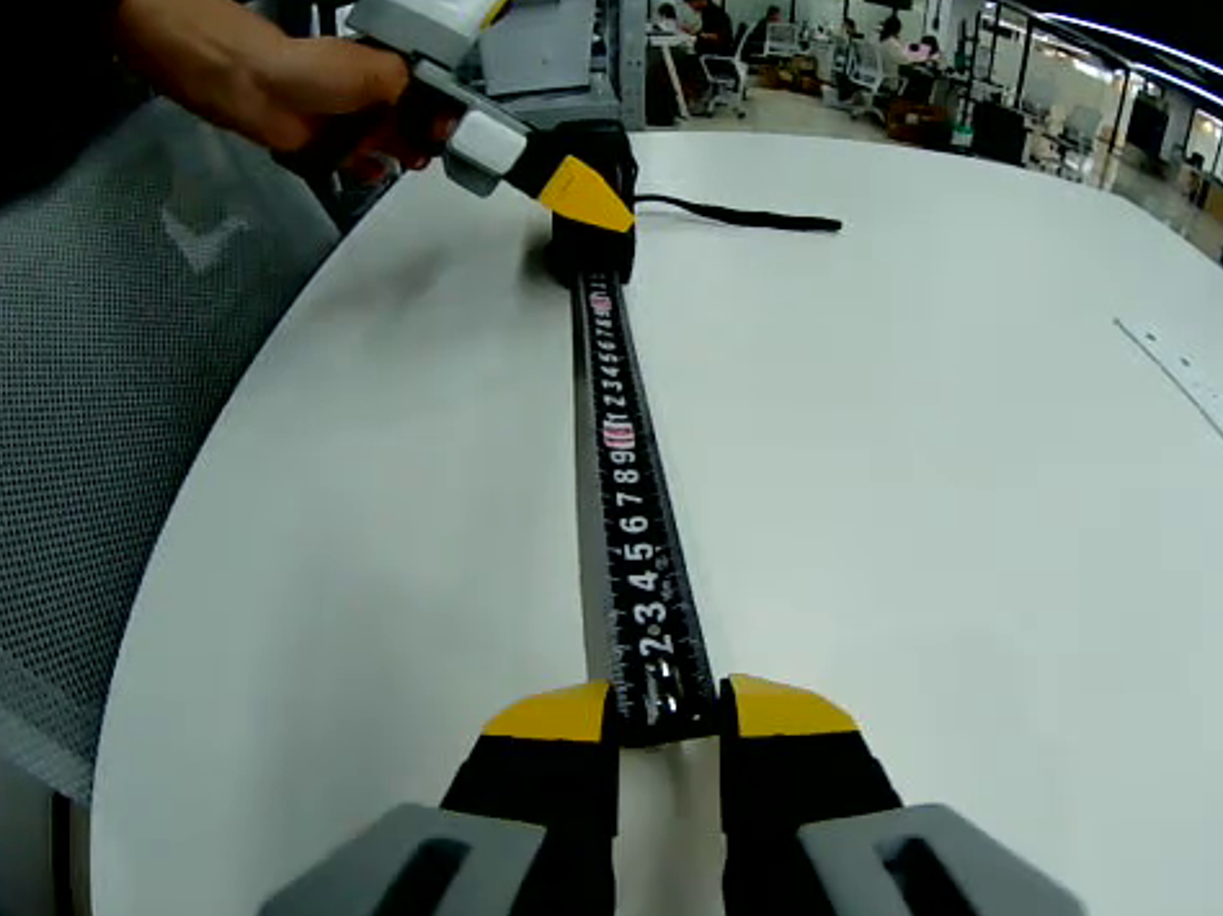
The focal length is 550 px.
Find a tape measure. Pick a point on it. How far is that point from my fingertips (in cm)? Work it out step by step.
Where the fingertips would meet: at (691, 672), depth ~ 12.5 cm
Tape measure: at (661, 677), depth ~ 11.7 cm
Ahead = object depth - fingertip depth = 11.7 - 12.5 = -0.8 cm
Right of the fingertips ~ -0.7 cm
Down from the fingertips ~ -0.3 cm
Straight-line distance = sqrt(ahead**2 + right**2 + down**2) = sqrt((-0.8)**2 + (-0.7)**2 + (-0.3)**2) = 1.1 cm
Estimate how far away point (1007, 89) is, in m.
4.021
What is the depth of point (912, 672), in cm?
13.5
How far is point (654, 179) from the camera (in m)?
0.436
